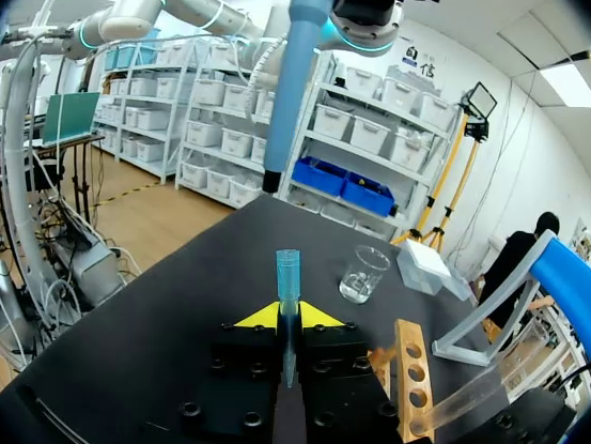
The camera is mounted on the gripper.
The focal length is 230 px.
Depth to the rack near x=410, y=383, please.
145 mm
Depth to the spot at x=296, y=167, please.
1802 mm
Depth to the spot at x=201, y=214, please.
1939 mm
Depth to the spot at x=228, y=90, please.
1740 mm
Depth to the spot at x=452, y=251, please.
2108 mm
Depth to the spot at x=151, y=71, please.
2114 mm
